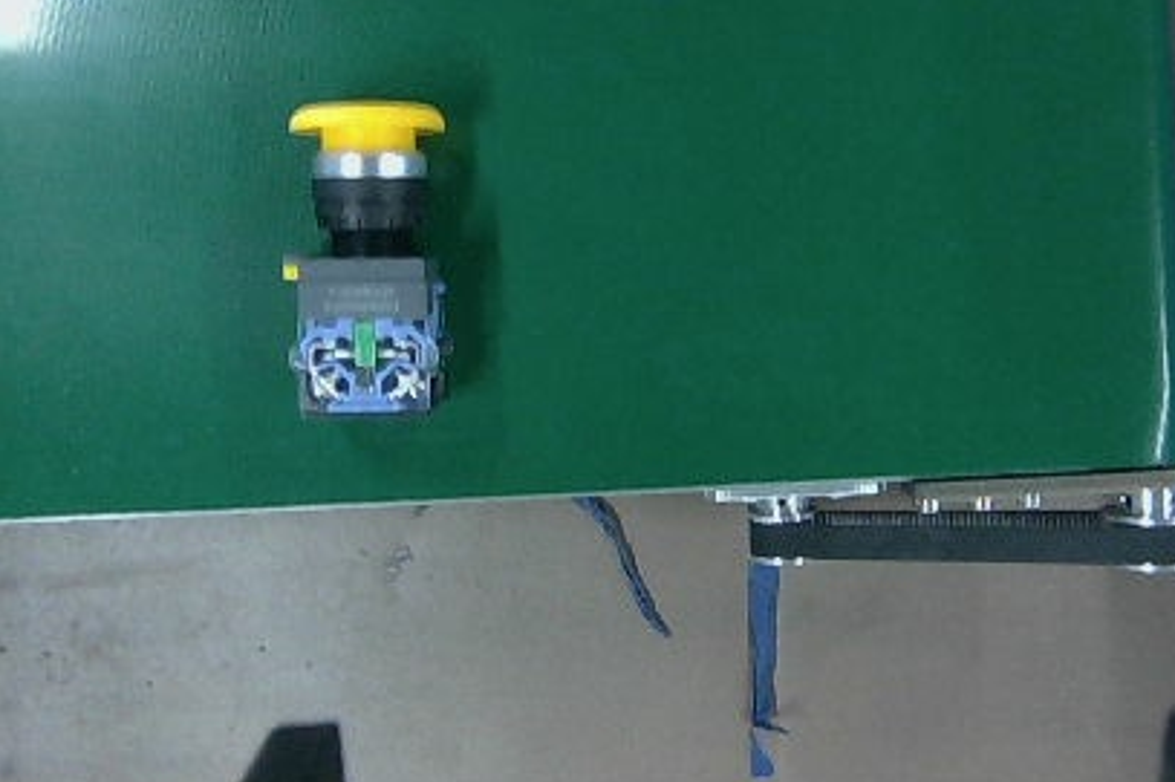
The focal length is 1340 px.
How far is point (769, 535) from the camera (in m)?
0.39
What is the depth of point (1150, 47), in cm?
36.7
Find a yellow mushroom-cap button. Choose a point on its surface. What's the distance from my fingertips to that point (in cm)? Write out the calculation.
Where the fingertips would meet: at (745, 748), depth ~ 16.0 cm
Yellow mushroom-cap button: at (368, 128), depth ~ 34.9 cm
Ahead = object depth - fingertip depth = 34.9 - 16.0 = 18.9 cm
Right of the fingertips ~ -8.4 cm
Down from the fingertips ~ -9.3 cm
Total distance = sqrt(ahead**2 + right**2 + down**2) = sqrt(18.9**2 + (-8.4)**2 + (-9.3)**2) = 22.7 cm
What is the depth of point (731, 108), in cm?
36.6
